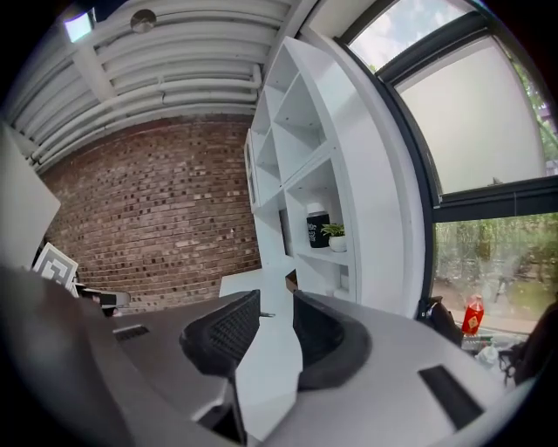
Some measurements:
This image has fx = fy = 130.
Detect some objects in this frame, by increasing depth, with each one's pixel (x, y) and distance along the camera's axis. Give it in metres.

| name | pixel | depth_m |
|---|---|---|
| potted green plant | [336, 232] | 0.335 |
| white shelf unit | [298, 159] | 0.529 |
| brown cardboard box | [291, 282] | 0.608 |

